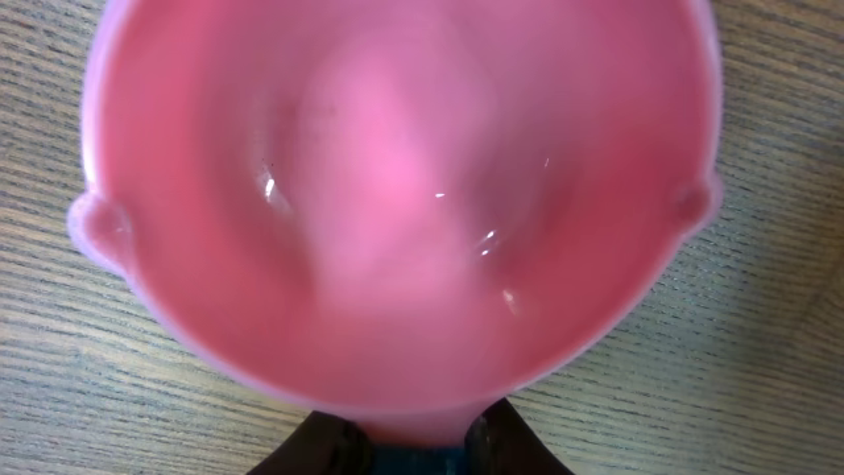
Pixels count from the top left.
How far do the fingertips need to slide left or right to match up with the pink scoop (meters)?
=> 0.005 metres left
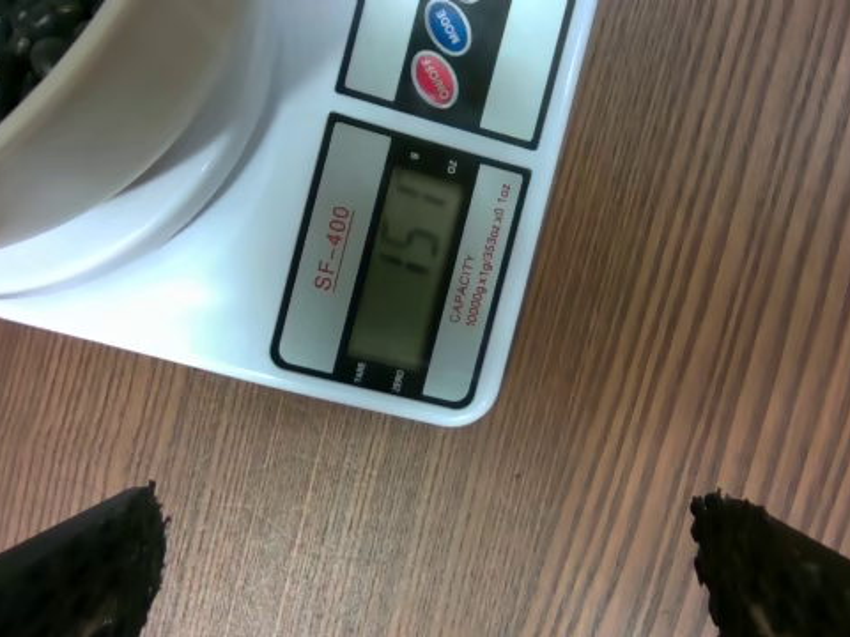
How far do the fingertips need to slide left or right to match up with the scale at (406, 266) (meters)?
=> 0.009 metres left
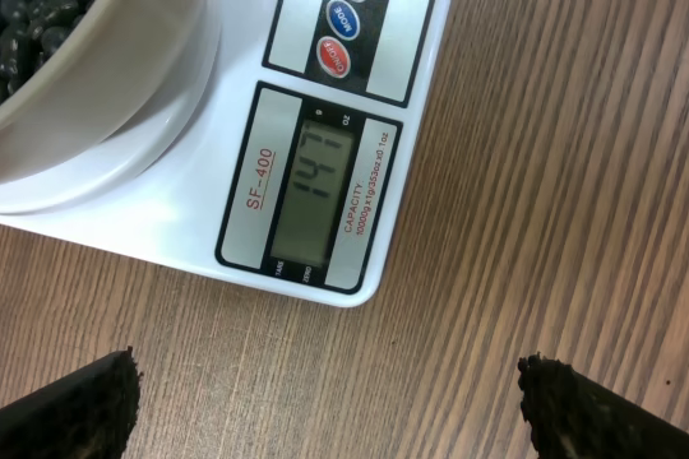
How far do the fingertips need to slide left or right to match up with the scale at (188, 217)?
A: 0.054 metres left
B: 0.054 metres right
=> A
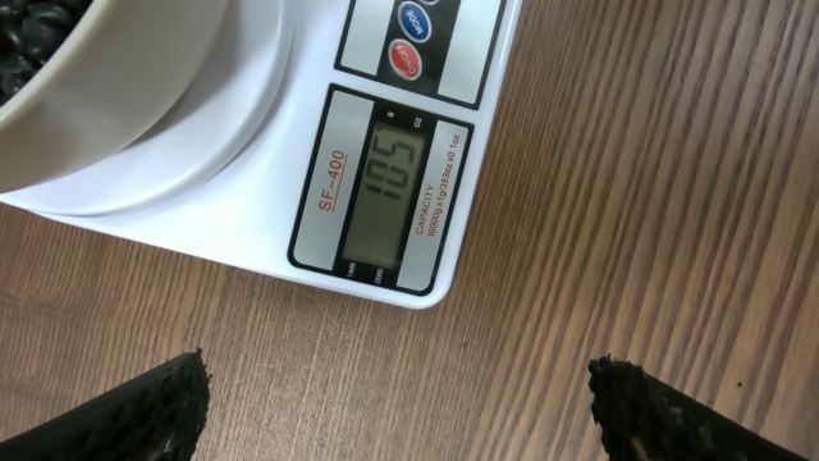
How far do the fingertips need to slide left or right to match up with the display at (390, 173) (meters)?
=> 0.007 metres left
